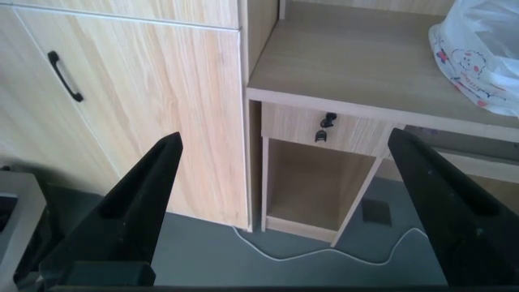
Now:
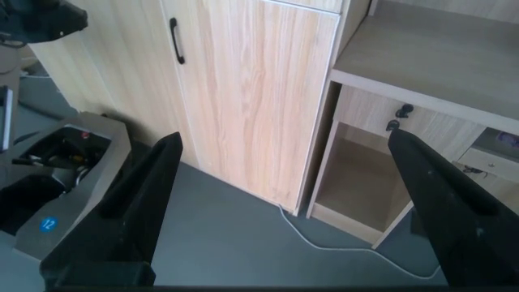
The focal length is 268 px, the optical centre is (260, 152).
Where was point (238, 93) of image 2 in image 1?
[154, 124]
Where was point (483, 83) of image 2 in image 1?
[396, 79]
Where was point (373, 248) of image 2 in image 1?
[332, 246]
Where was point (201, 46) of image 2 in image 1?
[96, 79]
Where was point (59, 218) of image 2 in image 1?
out of view
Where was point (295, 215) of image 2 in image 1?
[250, 231]
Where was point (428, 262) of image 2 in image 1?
[384, 247]
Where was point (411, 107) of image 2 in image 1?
[334, 115]
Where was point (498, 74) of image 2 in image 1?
[407, 68]
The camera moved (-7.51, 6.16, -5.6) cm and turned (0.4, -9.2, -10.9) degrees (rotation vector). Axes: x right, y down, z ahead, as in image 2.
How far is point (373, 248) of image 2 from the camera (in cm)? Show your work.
Same point in image 1: (332, 246)
Lens distortion: small
Corrected for the turn = (332, 246) rotated by (-0.4, 9.2, 10.9) degrees = (360, 270)
Shift in y = 270 - 248 = 22 px
Pixels from centre = 270 - 152 = 118 px
Depth = (focal length · move down - pixels from centre · move ahead) / shift = (268 · 6.16 - 118 · (-5.6)) / 22 = (1650.88 - (-660.8)) / 22 = 2311.68 / 22 = 105.1 cm
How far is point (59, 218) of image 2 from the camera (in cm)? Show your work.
Same point in image 1: out of view, so can't triangulate
Estimated depth ≈ 88.7 cm
